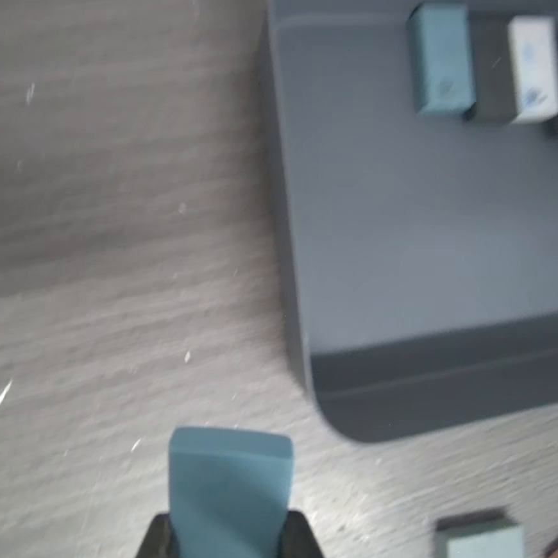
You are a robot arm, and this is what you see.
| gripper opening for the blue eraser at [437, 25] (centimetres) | 3 |
